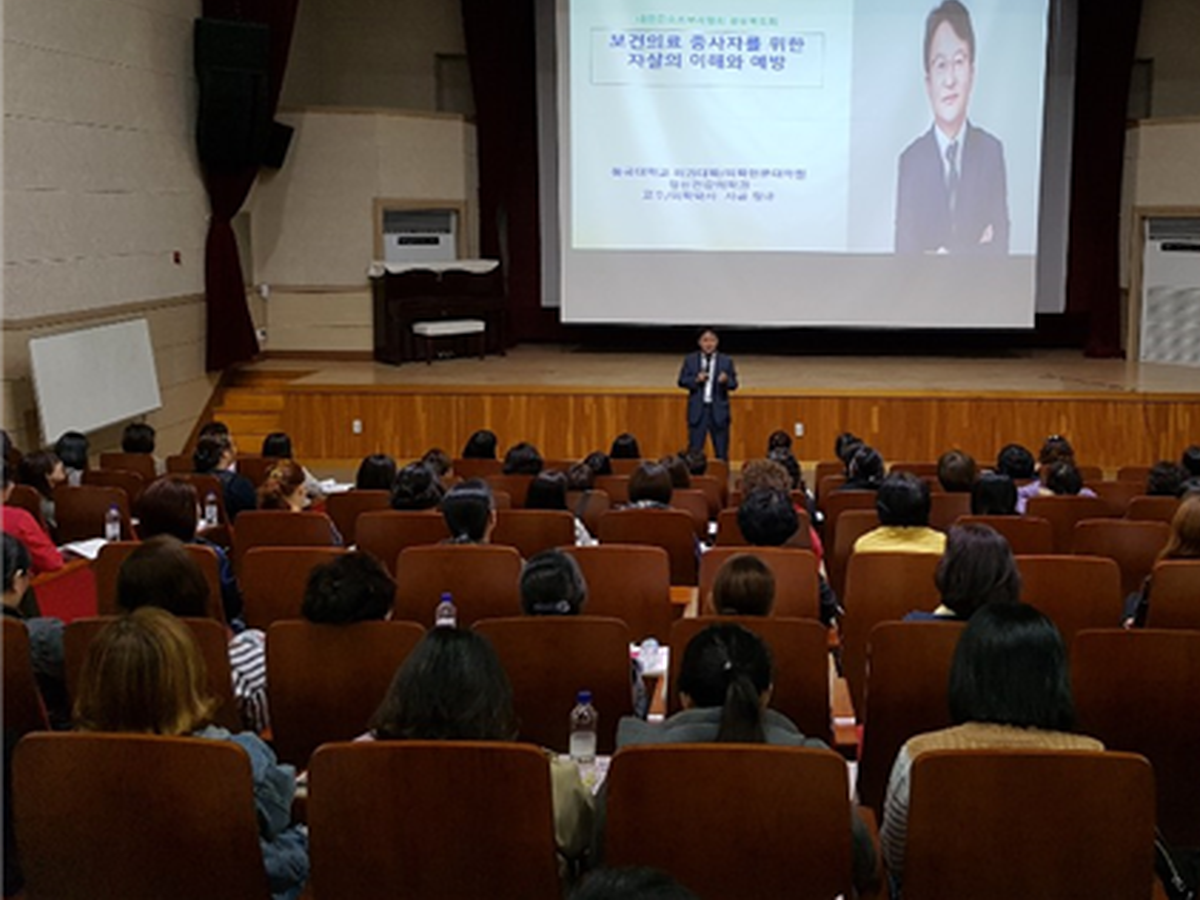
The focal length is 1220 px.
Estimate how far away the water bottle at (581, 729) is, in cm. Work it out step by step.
Edges: (584, 690), (582, 768)
Real span ≈ 17.5 cm
Apparent span = √((584 − 582)² + (768 − 690)²) = 78 px
Depth = focal length × real span ÷ apparent span = 1220 × 17.5 ÷ 78 = 273.7 cm
